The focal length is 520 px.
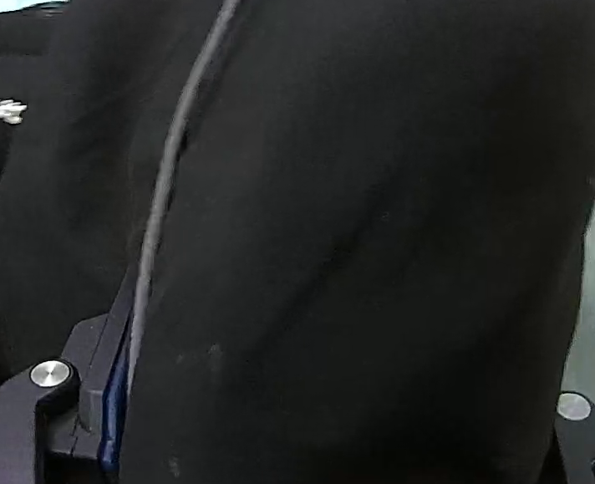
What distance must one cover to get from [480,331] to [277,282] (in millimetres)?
29

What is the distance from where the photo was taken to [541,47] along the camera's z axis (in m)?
0.065

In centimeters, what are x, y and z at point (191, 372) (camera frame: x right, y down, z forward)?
(-1.5, 1.9, 7.1)

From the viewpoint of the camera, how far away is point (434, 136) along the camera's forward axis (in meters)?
0.066

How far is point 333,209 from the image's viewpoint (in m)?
0.069

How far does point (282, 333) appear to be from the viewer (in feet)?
0.229

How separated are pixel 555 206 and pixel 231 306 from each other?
0.049 metres

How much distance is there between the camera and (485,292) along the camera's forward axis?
68 mm

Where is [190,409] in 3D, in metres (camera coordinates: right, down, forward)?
(-0.015, 0.024, 0.070)

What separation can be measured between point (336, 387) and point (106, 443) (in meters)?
0.036

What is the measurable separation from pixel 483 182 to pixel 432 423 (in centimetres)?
3.5

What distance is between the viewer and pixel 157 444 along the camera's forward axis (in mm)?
71

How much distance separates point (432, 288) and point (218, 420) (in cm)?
3.4

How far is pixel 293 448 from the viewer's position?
2.70 inches

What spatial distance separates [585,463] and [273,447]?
0.158 feet

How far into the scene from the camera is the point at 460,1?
2.53 inches

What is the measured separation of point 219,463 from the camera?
0.068 m

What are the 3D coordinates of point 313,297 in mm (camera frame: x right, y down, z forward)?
(2, 8, 70)
